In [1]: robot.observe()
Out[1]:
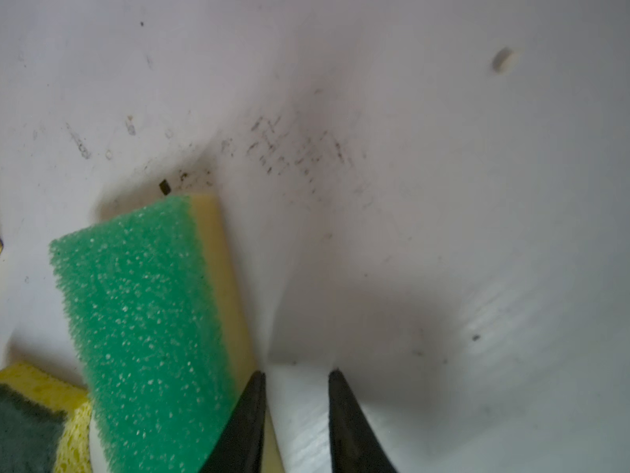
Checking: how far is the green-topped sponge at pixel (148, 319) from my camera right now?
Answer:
It's about 0.095 m away.
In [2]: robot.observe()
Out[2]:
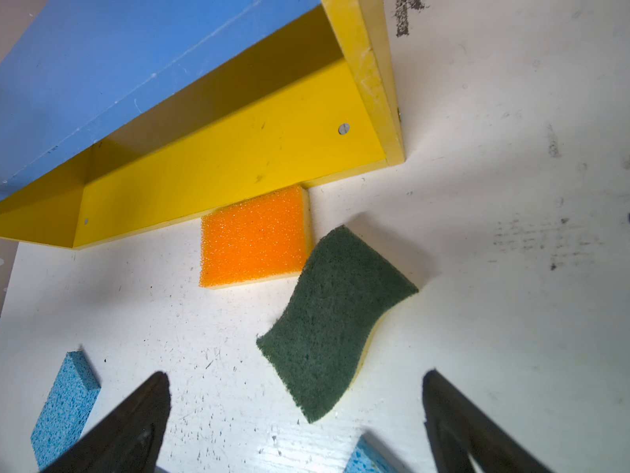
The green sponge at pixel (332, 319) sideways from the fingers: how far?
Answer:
Something like 0.024 m right.
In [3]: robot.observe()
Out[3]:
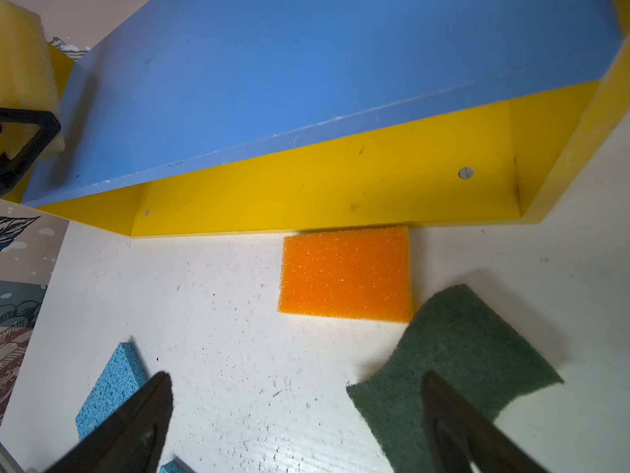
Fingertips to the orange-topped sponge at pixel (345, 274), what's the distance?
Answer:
The gap is 0.135 m.
